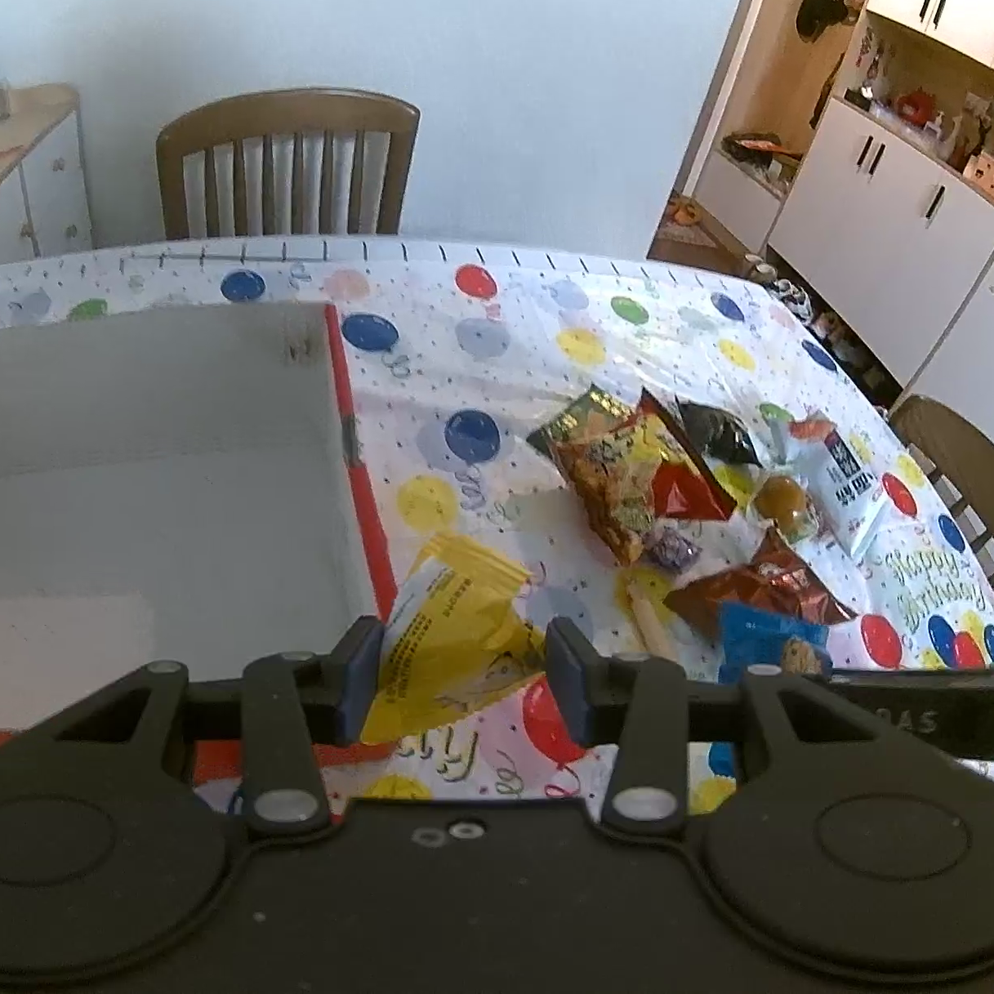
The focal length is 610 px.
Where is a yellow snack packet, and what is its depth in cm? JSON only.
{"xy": [456, 648], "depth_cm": 13.1}
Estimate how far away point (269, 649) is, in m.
0.29
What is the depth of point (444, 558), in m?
0.14
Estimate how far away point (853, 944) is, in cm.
3.4
